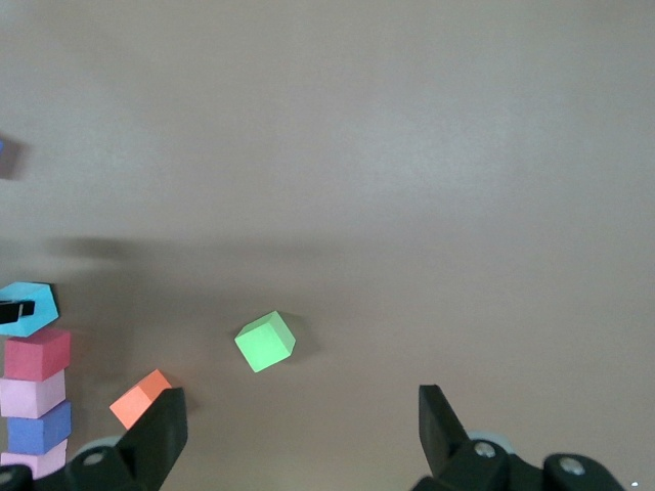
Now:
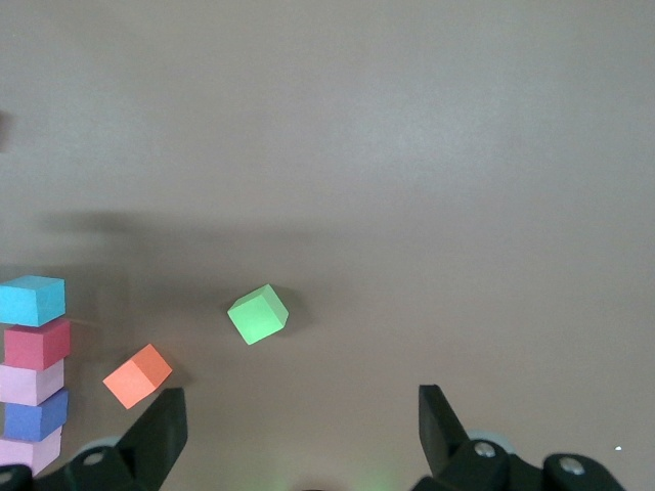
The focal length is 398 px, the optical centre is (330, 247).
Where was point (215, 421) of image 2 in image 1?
[221, 450]
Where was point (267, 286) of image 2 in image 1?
[274, 313]
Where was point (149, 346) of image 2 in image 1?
[156, 372]
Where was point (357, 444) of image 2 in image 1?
[365, 475]
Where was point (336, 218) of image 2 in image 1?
[343, 245]
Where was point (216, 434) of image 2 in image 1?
[221, 462]
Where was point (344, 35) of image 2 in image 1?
[351, 67]
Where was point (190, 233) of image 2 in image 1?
[199, 260]
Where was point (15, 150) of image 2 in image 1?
[32, 179]
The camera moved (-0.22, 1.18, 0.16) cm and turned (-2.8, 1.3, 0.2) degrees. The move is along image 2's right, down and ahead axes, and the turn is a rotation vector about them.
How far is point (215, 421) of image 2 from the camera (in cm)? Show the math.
Same point in image 1: (221, 450)
Lens distortion: small
With the camera's turn undone = (221, 450) rotated by (2.8, -1.3, -0.2) degrees = (215, 428)
Disparity in y = 428 - 421 = 7 px, too small to triangulate
Depth by eye ≈ 67.3 cm
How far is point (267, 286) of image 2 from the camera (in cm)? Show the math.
Same point in image 1: (274, 313)
Lens distortion: small
With the camera's turn undone = (274, 313) rotated by (2.8, -1.3, -0.2) degrees = (265, 294)
Disparity in y = 294 - 286 = 8 px, too small to triangulate
Depth by eye ≈ 60.6 cm
